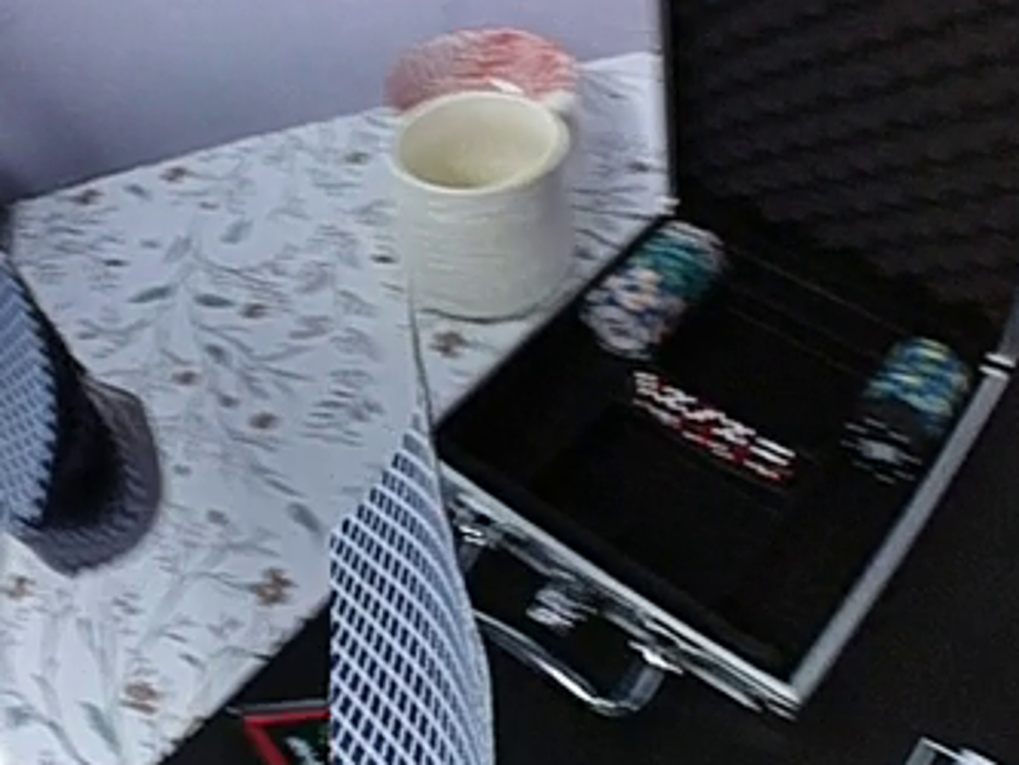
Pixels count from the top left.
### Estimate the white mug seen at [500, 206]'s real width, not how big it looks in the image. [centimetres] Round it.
Roughly 9cm.

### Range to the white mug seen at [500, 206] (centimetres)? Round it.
The white mug seen at [500, 206] sits about 50cm away.

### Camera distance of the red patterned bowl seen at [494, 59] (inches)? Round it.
It's 26in away.

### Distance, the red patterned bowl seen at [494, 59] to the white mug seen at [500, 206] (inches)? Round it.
Just about 8in.

